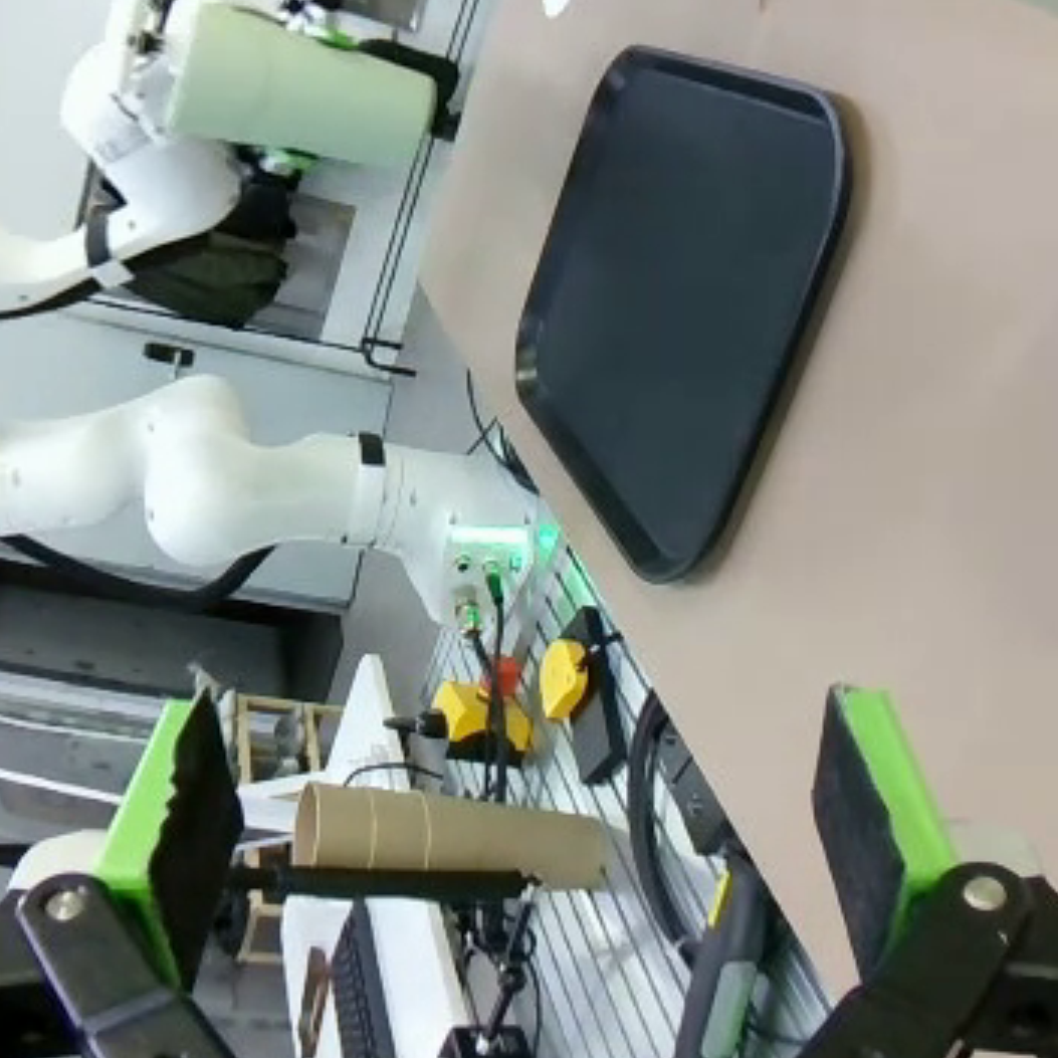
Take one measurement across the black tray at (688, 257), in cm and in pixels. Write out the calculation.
True size ≈ 26.5 cm
Edge pixels: (603, 520), (748, 73)
Size in pixels = √((748 − 603)² + (520 − 73)²) = 470 px
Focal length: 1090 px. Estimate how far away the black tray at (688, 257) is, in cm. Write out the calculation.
Depth = focal length × true size / size in pixels = 1090 × 26.5 / 470 = 61.5 cm
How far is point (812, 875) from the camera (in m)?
0.41
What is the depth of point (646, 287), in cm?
65.1
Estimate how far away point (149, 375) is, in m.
4.39
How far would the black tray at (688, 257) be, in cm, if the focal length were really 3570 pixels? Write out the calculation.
Depth = focal length × true size / size in pixels = 3570 × 26.5 / 470 = 201.3 cm
